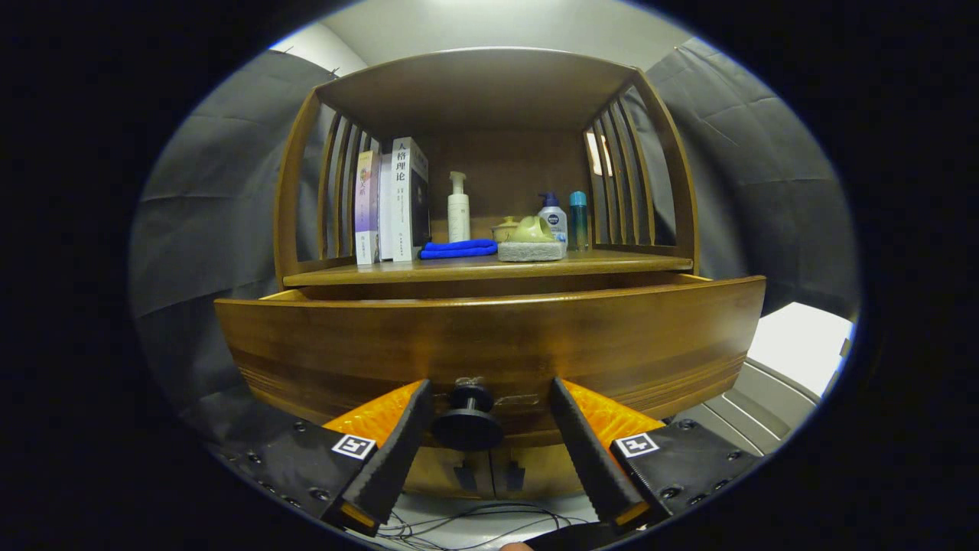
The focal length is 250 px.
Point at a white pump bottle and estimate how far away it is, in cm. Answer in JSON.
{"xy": [456, 200], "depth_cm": 46.5}
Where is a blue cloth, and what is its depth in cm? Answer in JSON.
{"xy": [477, 251], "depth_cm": 42.6}
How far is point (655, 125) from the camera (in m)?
0.231
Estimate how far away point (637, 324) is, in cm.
13.8
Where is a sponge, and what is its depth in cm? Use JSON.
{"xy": [515, 251], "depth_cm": 26.9}
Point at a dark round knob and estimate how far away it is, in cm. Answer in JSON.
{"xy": [467, 429], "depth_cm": 11.2}
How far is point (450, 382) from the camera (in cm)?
14.2
